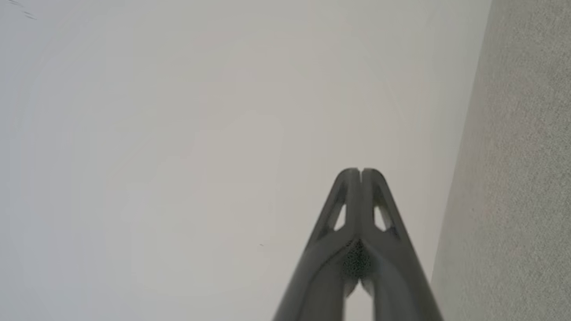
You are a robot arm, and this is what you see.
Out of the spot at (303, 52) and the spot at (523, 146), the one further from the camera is the spot at (303, 52).
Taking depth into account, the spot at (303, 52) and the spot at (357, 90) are 0.106 m apart.
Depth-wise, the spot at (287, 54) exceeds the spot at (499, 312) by 0.345 m.
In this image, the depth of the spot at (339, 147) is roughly 0.670 m.
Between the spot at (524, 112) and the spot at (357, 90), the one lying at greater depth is the spot at (357, 90).
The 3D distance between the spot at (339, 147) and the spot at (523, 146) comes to 0.447 m.
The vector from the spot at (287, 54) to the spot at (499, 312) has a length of 0.471 m.
